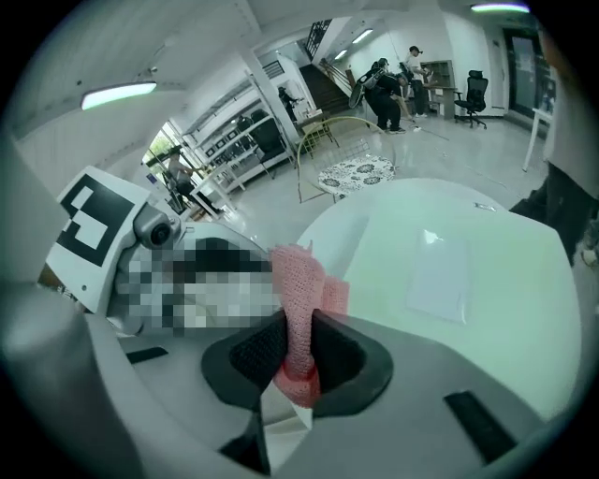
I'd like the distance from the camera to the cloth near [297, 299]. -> 9.6 cm
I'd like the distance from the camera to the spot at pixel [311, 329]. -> 9.2 cm
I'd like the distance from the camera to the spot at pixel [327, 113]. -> 186.5 cm
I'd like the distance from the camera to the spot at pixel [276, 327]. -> 8.2 cm
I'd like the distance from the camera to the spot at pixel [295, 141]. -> 269.6 cm
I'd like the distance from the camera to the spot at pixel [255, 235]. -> 169.7 cm
